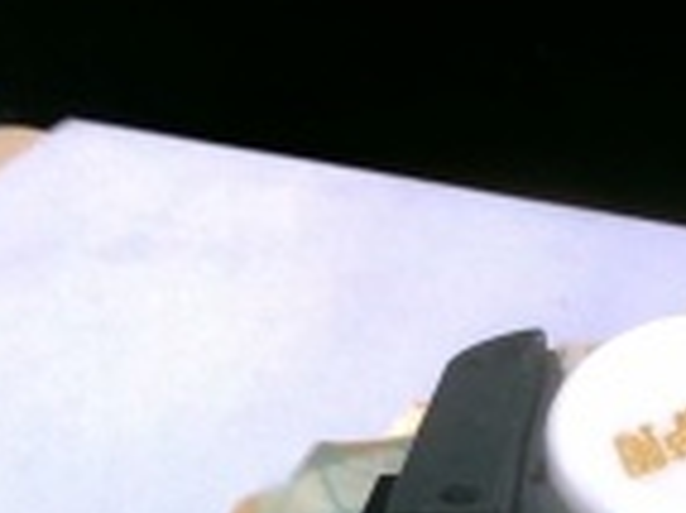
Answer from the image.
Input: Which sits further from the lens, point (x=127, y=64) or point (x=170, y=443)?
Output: Point (x=127, y=64)
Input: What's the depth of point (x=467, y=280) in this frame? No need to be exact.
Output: About 46 centimeters
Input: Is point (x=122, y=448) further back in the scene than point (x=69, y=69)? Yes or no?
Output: No
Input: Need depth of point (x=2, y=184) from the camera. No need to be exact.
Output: About 56 centimeters
